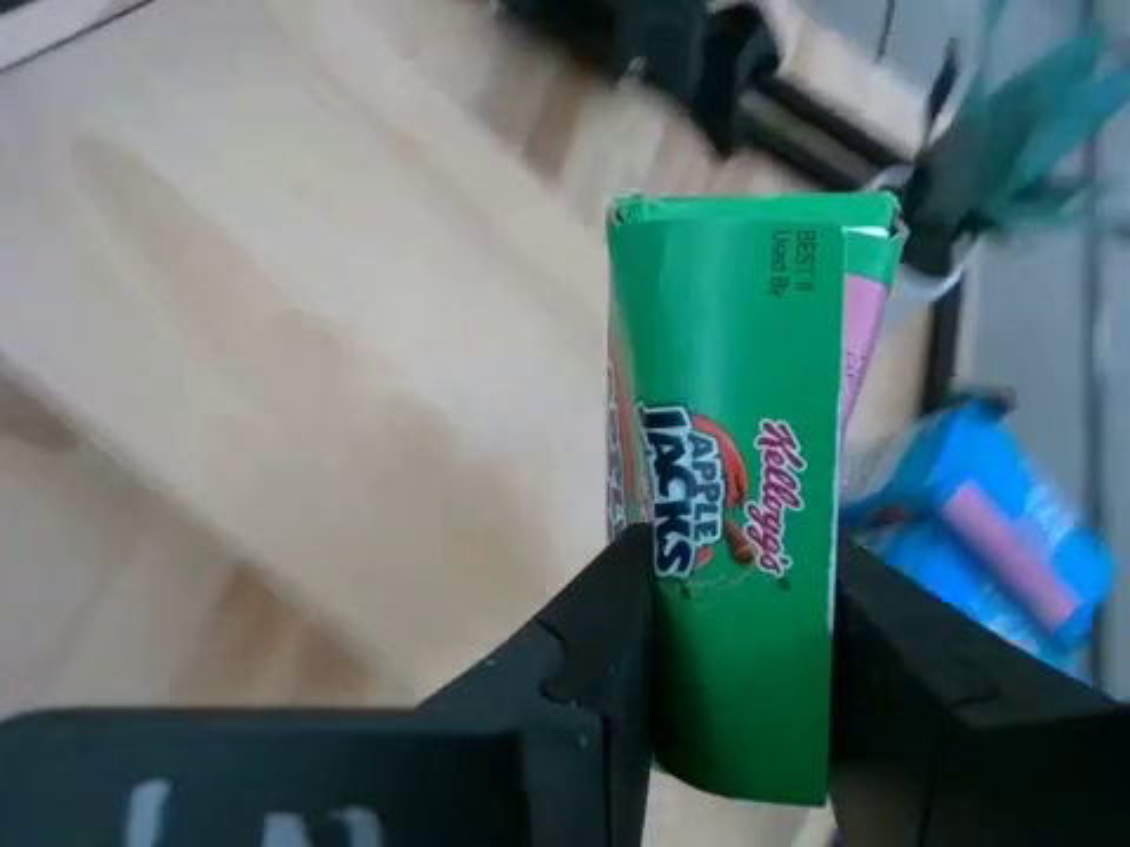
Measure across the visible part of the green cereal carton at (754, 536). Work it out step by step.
True span ≈ 6.8 cm
Edges: (754, 198), (754, 798)
Span in pixels = 798 - 198 = 600 px
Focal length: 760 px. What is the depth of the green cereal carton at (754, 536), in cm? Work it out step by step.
Distance from the camera = focal length * true span / span in pixels = 760 * 6.8 / 600 = 8.6 cm
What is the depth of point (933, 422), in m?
0.254
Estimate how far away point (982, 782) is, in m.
0.055
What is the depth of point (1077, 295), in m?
2.376
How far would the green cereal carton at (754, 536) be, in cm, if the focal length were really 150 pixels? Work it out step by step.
Distance from the camera = focal length * true span / span in pixels = 150 * 6.8 / 600 = 1.7 cm
